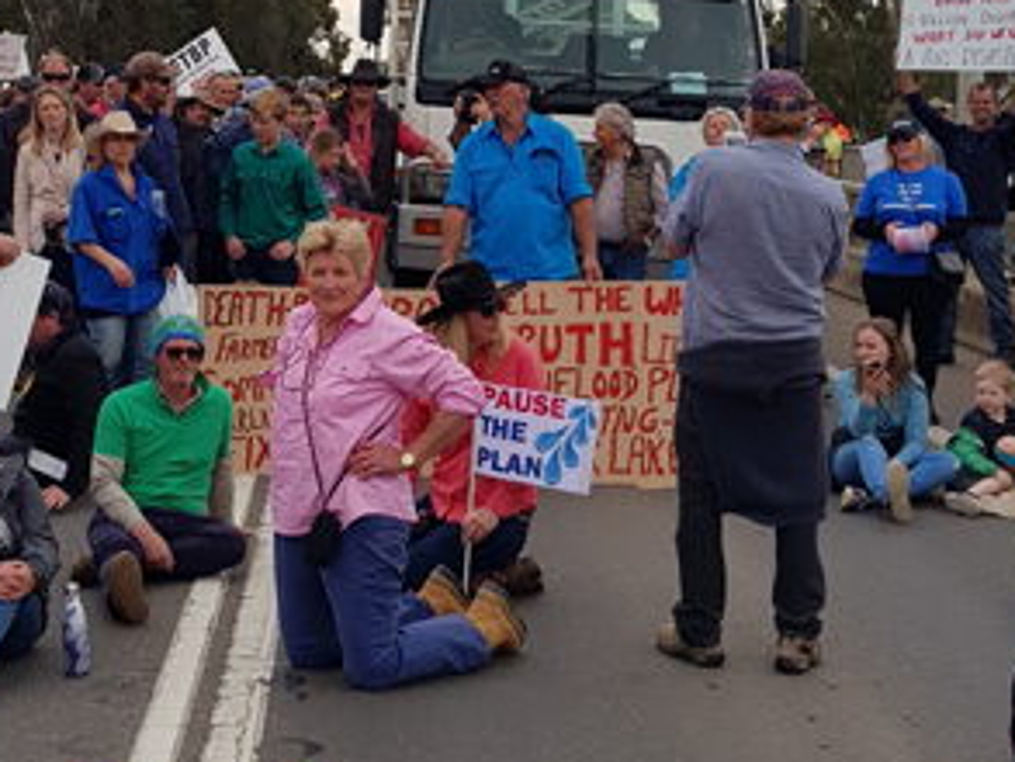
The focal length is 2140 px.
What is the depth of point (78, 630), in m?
7.000
